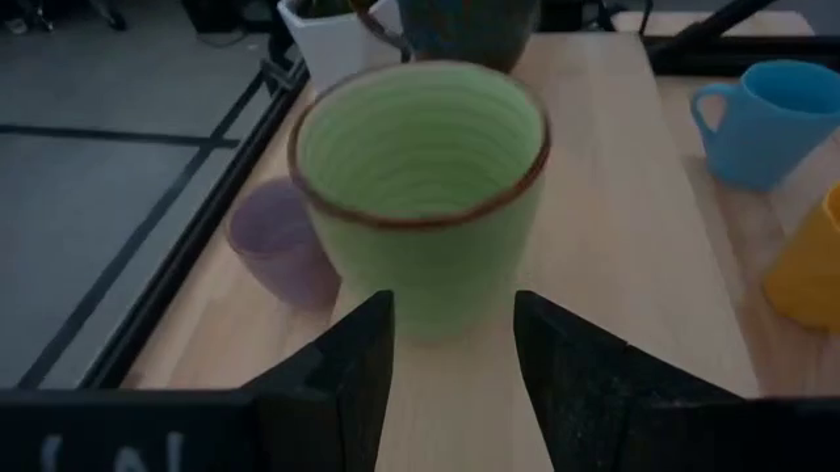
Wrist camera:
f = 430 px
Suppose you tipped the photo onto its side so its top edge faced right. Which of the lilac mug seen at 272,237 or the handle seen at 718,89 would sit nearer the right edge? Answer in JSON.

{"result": "the handle"}

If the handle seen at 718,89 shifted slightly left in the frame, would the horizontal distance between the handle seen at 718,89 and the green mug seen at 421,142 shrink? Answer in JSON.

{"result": "yes"}

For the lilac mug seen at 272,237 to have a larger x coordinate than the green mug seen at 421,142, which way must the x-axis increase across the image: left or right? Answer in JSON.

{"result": "left"}

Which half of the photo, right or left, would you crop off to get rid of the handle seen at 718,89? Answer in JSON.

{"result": "right"}

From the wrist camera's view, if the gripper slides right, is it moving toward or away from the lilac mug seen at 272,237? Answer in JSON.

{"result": "away from"}

